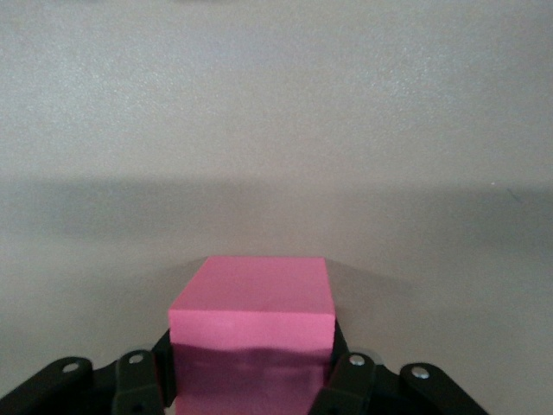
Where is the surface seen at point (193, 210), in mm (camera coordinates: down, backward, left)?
(0, -170, 44)

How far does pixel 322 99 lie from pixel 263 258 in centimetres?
8.2

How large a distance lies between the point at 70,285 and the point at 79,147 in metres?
0.076

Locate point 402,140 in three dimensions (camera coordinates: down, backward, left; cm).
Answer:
(-3.3, -15.8, -5.8)

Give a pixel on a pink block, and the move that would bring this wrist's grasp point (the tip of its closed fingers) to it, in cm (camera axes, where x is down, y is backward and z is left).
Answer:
(251,306), offset (-2.8, 4.5, -0.1)

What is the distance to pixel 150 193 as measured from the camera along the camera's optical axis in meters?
0.169

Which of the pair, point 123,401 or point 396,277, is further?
point 396,277

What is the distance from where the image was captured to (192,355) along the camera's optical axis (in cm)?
12.1

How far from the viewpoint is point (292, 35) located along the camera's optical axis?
0.151 metres

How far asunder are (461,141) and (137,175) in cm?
15.8

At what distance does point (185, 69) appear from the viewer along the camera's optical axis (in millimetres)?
157

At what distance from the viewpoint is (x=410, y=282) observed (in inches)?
6.74

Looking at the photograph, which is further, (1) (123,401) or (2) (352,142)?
(2) (352,142)

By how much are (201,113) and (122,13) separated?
0.058 metres

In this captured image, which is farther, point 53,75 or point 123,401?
point 53,75

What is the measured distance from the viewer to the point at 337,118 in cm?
15.7

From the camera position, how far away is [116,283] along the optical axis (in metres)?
0.180

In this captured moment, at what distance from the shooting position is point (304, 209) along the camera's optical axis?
0.167 meters
